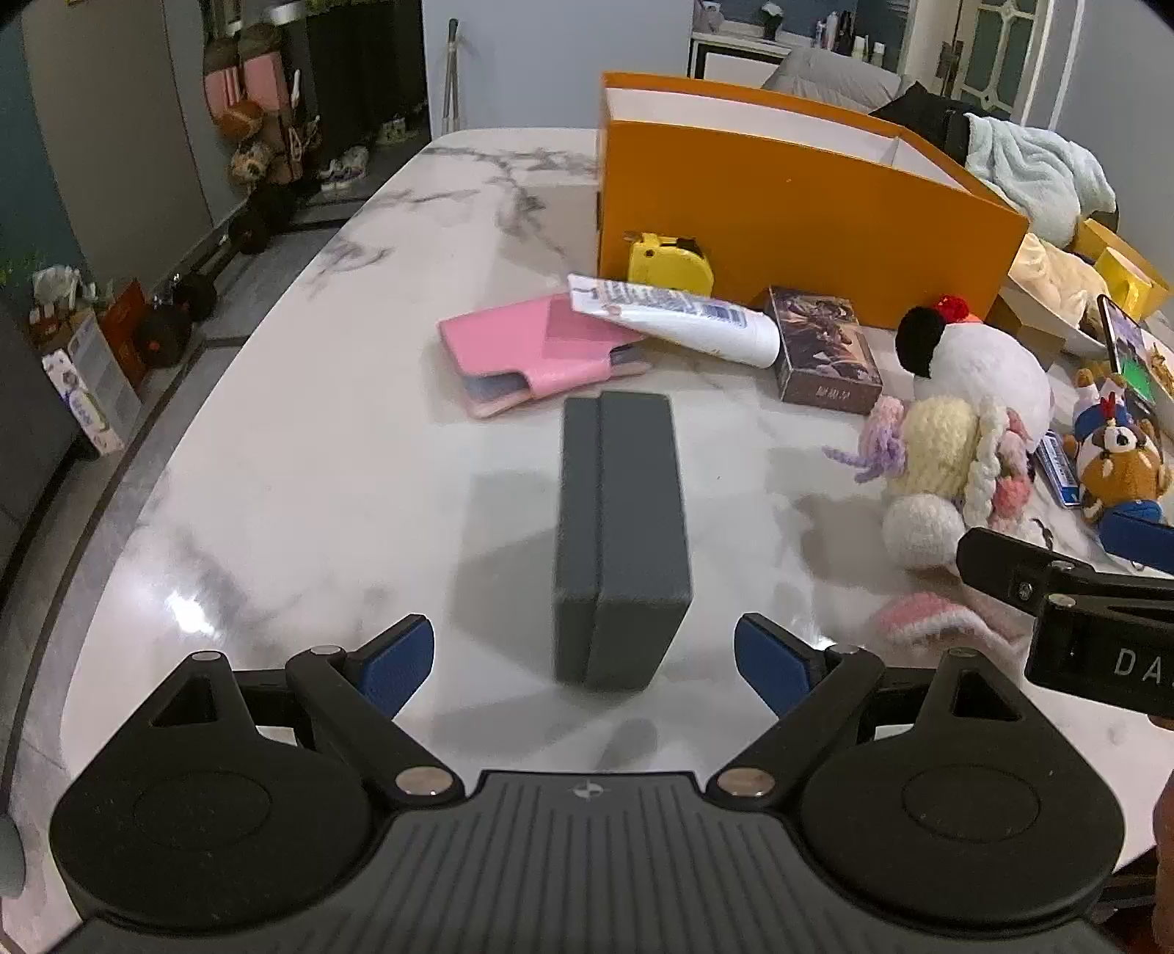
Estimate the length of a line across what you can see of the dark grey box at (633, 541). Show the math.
Real size ≈ 3.3 cm
Edge pixels: (557, 541), (687, 541)
Apparent size = 687 − 557 = 130 px
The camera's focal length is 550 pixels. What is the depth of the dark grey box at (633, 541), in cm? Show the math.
Depth = focal length × real size ÷ apparent size = 550 × 3.3 ÷ 130 = 14.0 cm
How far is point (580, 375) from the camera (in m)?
0.263
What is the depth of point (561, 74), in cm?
148.7
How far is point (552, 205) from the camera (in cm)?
42.6
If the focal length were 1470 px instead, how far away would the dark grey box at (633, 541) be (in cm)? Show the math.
Depth = focal length × real size ÷ apparent size = 1470 × 3.3 ÷ 130 = 37.3 cm
